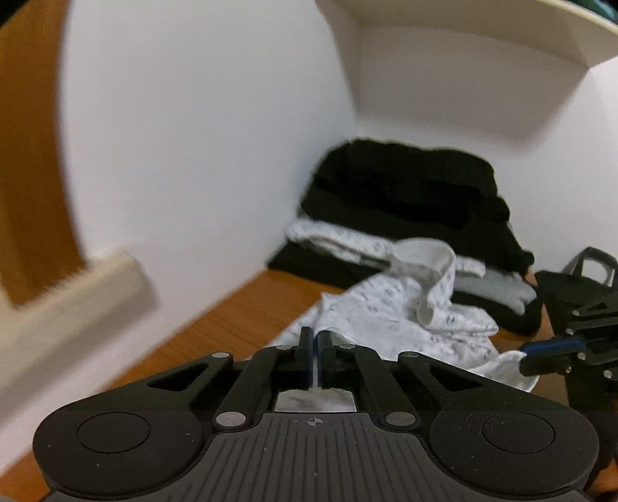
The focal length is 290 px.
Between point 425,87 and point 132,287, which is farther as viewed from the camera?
point 425,87

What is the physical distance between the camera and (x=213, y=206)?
273 mm

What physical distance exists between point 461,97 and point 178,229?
0.558 metres

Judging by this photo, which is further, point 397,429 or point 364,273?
point 364,273

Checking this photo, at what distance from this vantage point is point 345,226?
393 mm

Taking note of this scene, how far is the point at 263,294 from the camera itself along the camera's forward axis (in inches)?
13.31

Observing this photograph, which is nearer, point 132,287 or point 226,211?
point 132,287

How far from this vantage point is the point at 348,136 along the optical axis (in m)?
0.510

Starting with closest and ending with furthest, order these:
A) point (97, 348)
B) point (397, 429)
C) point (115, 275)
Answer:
point (397, 429), point (115, 275), point (97, 348)

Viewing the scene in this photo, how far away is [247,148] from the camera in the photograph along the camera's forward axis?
294 millimetres

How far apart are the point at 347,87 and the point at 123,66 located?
0.416 meters

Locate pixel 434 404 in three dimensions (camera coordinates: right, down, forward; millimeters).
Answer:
(33, 40, 70)

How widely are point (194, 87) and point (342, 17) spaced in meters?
0.360

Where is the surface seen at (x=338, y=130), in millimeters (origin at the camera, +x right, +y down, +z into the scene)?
(40, -233, 469)

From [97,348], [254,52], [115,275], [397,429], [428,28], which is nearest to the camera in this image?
[397,429]

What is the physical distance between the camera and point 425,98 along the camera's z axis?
1.608 ft

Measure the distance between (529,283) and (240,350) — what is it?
365mm

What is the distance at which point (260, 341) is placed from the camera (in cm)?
26.6

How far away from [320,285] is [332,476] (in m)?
0.317

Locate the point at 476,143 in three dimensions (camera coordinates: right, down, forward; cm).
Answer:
(32.4, -24.3, 48.5)

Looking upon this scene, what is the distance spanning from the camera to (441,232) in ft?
1.119

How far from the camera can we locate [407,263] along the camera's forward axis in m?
0.324

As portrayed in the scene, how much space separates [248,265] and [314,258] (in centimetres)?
9.0
